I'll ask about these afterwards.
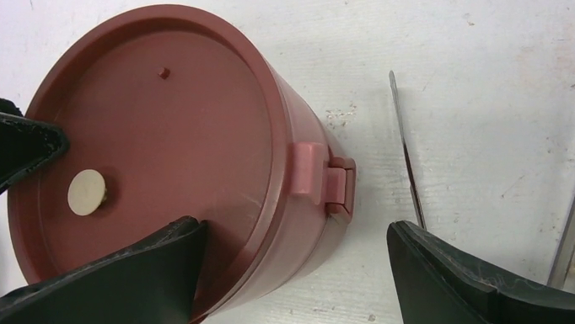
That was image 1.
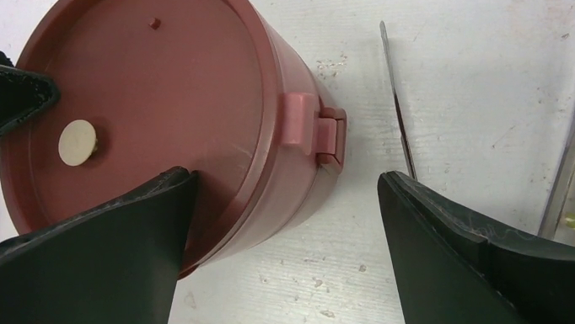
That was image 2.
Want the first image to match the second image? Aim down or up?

down

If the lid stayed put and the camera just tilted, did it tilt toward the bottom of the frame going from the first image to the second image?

yes

